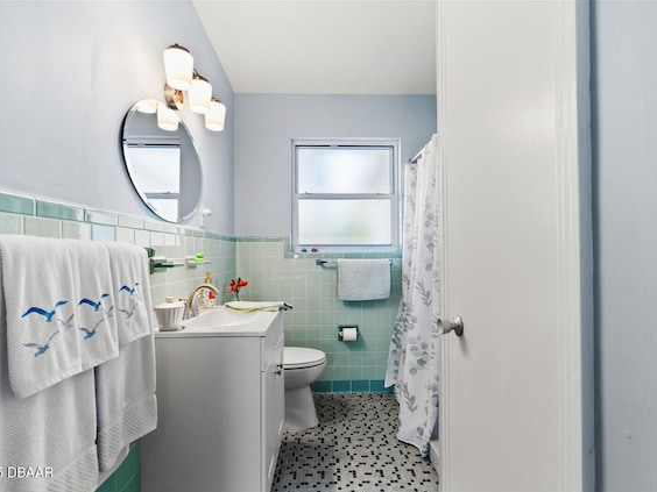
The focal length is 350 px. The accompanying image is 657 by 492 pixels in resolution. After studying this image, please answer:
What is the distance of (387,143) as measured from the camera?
2.83 m

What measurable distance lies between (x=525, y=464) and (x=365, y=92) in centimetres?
264

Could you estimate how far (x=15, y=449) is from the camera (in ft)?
1.97

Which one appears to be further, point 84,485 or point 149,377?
point 149,377

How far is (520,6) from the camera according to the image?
24.2 inches

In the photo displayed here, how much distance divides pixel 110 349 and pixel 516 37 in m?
1.08

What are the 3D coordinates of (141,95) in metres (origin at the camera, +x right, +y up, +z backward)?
(-0.71, 0.57, -1.33)

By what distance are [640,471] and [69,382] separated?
3.12 feet

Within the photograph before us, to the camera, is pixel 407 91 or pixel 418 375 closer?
pixel 418 375

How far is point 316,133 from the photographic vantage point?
2738mm

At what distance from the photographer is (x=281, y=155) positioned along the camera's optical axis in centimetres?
274

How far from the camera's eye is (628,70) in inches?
16.6

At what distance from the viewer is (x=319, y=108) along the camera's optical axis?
2.74m

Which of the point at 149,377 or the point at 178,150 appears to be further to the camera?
the point at 178,150

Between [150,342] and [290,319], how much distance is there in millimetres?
1690

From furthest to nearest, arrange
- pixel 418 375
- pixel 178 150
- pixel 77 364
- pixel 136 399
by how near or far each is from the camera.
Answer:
1. pixel 418 375
2. pixel 178 150
3. pixel 136 399
4. pixel 77 364

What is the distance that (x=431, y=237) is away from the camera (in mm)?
2025

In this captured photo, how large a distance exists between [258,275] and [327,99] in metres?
1.49

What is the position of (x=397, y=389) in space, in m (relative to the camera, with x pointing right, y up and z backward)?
(0.49, -1.01, -2.45)

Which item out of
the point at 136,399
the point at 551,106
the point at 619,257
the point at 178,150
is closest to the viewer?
the point at 619,257

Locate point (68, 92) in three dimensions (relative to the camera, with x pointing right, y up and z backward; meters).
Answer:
(-0.69, 0.41, -0.93)

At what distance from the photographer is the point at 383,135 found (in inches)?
108

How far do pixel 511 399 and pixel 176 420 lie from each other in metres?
1.14
